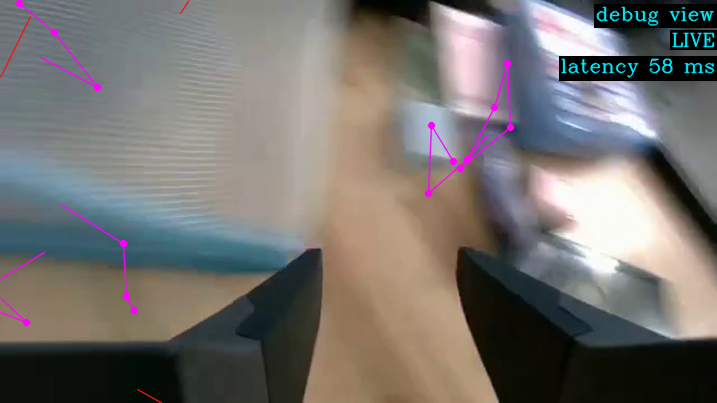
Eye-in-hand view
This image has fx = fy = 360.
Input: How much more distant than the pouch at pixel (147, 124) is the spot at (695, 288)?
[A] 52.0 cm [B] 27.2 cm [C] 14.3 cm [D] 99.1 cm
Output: [C] 14.3 cm
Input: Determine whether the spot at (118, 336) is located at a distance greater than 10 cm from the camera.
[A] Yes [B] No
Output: [A] Yes
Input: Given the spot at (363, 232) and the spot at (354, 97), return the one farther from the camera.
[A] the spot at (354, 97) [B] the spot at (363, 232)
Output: [A] the spot at (354, 97)
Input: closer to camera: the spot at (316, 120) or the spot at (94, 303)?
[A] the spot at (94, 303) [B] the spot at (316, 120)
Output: [A] the spot at (94, 303)
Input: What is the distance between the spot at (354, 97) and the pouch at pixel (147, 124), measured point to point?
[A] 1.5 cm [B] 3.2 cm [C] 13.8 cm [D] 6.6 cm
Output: [C] 13.8 cm
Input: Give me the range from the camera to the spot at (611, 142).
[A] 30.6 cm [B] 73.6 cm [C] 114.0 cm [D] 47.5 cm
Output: [A] 30.6 cm
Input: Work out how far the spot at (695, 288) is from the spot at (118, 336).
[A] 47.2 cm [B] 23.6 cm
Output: [A] 47.2 cm
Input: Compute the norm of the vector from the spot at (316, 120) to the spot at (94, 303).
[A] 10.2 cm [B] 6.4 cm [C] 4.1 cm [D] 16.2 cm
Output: [D] 16.2 cm
